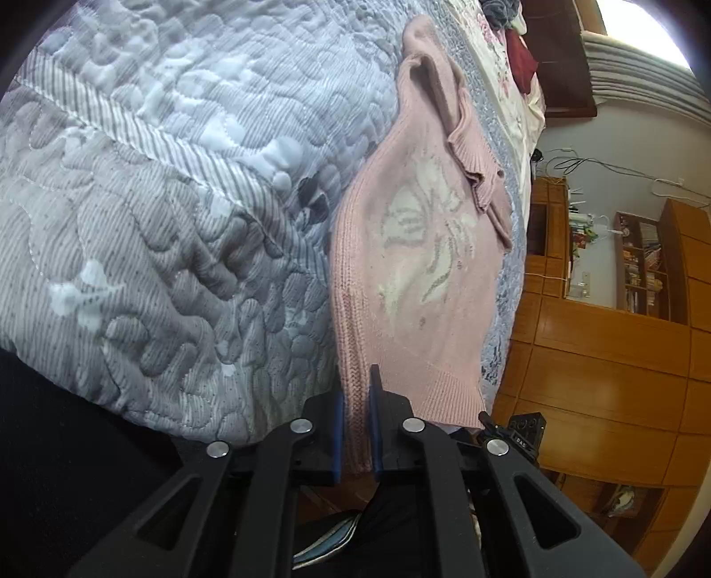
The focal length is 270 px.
Q: camera to the spot at pixel (442, 128) distance pls
Give it in centimeters. Return JSON.
A: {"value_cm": 29.9}
Q: When you look at this picture and think about how far things are from the camera, which would you say is nearer, the small pink knitted sweater at (426, 276) or the grey quilted bedspread at (177, 231)? Return JSON.
A: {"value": "grey quilted bedspread"}
Q: Who's farther from the camera here, the spot at pixel (240, 251) or the spot at pixel (137, 376)? Return JSON.
A: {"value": "spot at pixel (240, 251)"}
Q: Not the pixel distance, the real one: how far is the grey quilted bedspread at (177, 231) from the small pink knitted sweater at (426, 276) (centimeters)? Return JSON.
A: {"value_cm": 24.0}
